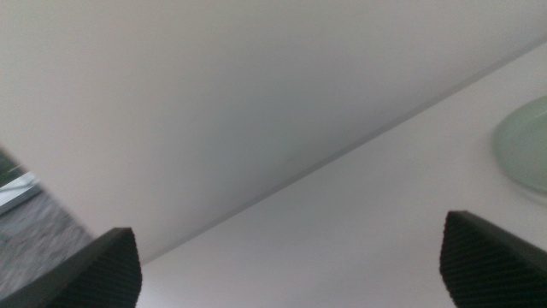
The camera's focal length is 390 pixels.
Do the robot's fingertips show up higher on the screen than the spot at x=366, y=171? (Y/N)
N
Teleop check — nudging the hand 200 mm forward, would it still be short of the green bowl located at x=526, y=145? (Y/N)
Y
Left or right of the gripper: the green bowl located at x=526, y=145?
right
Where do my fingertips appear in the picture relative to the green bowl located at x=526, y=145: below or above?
below
